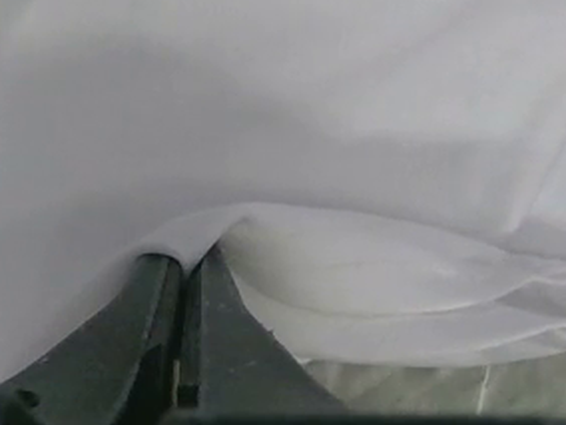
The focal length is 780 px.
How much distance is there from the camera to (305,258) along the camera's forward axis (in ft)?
0.842

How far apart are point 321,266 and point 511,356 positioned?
0.105m

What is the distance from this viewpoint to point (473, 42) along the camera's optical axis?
294mm

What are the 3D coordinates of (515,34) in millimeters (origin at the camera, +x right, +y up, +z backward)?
(89, 69, -305)

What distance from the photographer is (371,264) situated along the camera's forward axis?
0.876 feet

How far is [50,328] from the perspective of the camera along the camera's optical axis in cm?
22.4

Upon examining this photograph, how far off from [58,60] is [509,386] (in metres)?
0.229

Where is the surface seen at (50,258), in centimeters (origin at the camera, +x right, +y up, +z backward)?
(-6.7, -1.3, -22.1)

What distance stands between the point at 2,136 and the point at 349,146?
0.387 feet

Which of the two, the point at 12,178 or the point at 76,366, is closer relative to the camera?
the point at 76,366

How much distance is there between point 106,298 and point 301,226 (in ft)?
0.223

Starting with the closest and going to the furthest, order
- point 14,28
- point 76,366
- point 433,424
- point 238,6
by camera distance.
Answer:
point 433,424 → point 76,366 → point 14,28 → point 238,6

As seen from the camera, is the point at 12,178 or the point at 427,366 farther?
the point at 427,366

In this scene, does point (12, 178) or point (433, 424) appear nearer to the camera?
point (433, 424)

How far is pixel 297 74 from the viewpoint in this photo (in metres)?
0.256

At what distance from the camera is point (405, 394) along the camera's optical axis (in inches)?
11.96

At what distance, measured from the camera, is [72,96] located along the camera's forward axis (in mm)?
217

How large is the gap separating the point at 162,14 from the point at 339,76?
2.66 inches

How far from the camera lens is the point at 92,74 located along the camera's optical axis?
219 mm

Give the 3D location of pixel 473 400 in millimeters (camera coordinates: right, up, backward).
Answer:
(76, -75, -325)

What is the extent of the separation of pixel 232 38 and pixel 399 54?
0.221 feet

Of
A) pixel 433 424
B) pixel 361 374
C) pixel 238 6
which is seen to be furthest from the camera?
pixel 361 374

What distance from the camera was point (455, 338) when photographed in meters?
0.292
